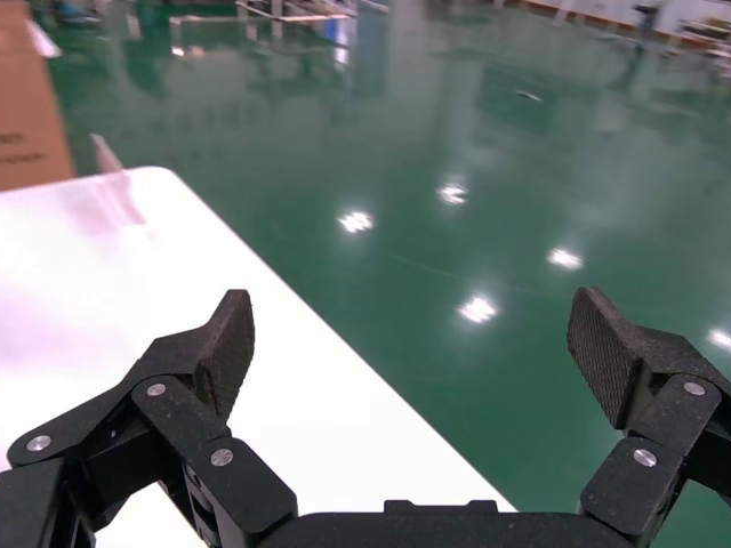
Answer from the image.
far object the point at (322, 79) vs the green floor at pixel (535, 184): the point at (322, 79)
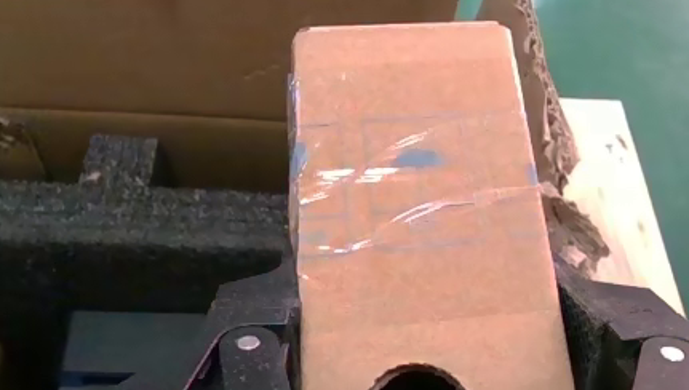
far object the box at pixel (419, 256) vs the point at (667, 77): the point at (667, 77)
